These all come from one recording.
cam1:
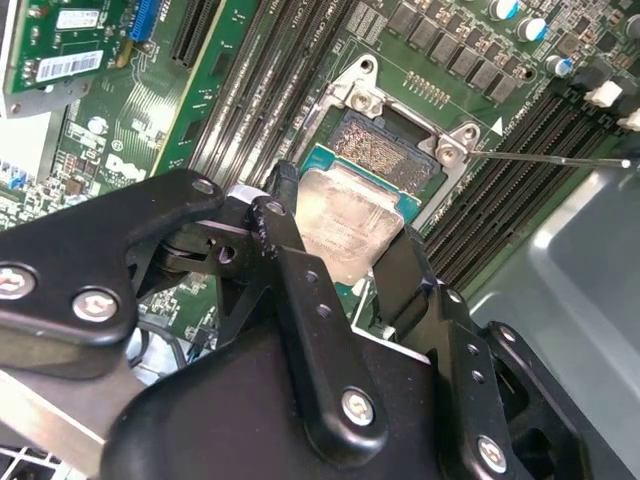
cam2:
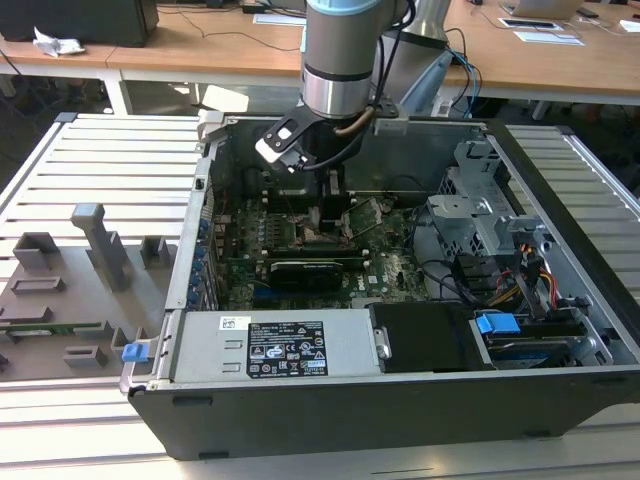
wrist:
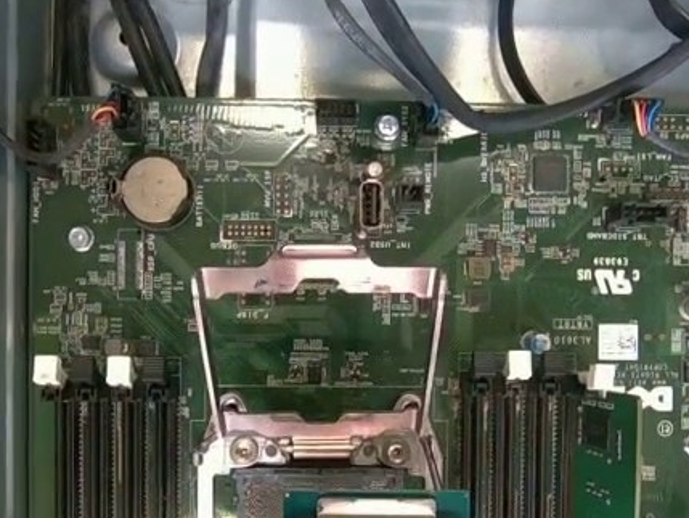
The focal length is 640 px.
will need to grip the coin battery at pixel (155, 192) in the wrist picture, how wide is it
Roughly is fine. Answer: 0.02 meters
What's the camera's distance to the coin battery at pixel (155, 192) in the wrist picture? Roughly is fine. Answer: 0.19 meters
